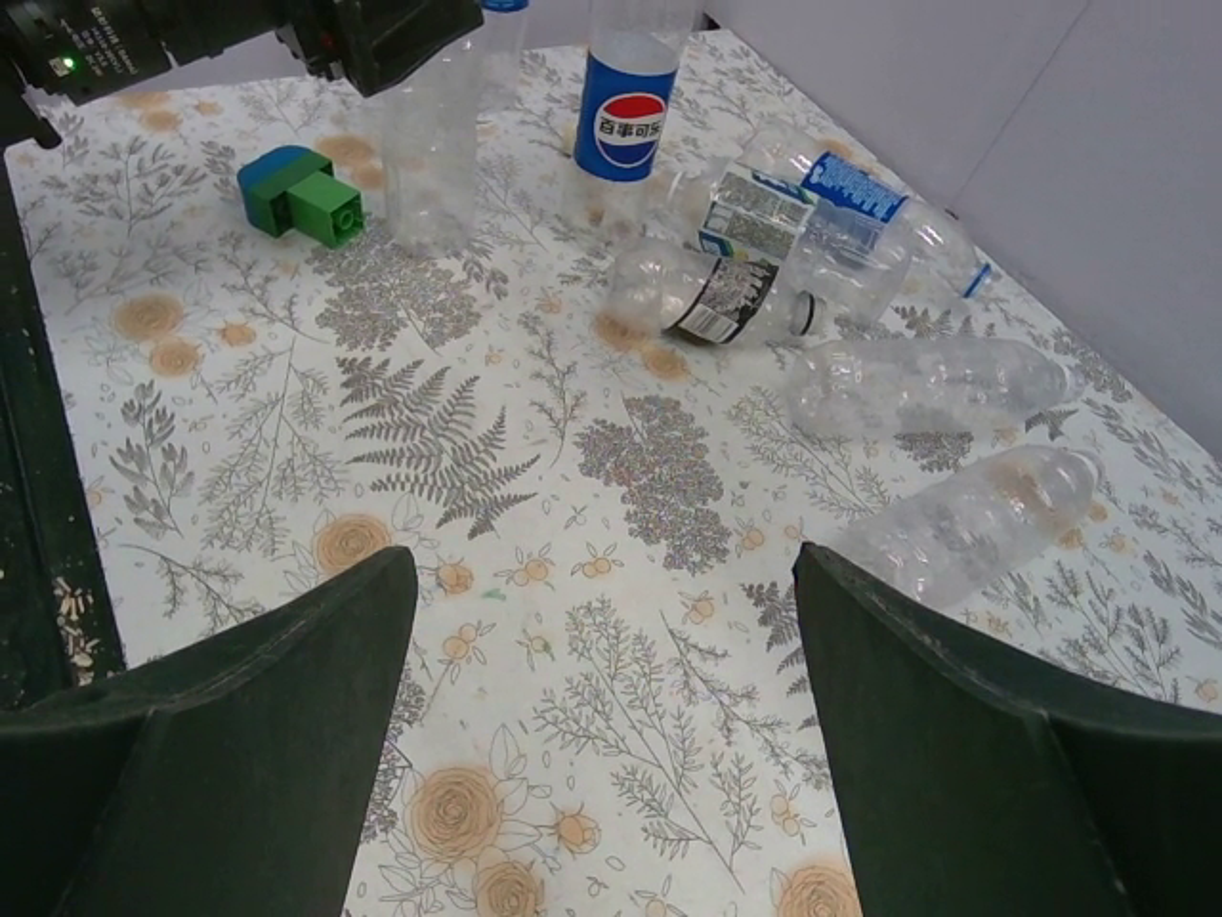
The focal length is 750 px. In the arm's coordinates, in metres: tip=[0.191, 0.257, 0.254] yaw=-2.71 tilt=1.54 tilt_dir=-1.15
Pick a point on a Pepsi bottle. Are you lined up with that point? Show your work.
Pepsi bottle: at (638, 37)
Going straight down, the gripper lands at: (522, 834)
Offset right in the image: about 0.027 m
Offset up in the image: about 0.400 m
Image right, in the arm's axes = (cos(yaw), sin(yaw)) = (cos(-2.71), sin(-2.71)) = (-0.908, -0.418)
Image up, in the arm's axes = (-sin(yaw), cos(yaw)) = (0.418, -0.908)
Move = offset right * image right + offset up * image up = 0.027 * (-0.908, -0.418) + 0.400 * (0.418, -0.908) = (0.143, -0.374) m
New position = tip + move = (0.191, 0.257) + (0.143, -0.374) = (0.334, -0.117) m
Distance to move = sqrt(0.143^2 + (-0.374)^2) = 0.400 m
Lined up (within 0.02 m)? 0.400 >= 0.02, so no
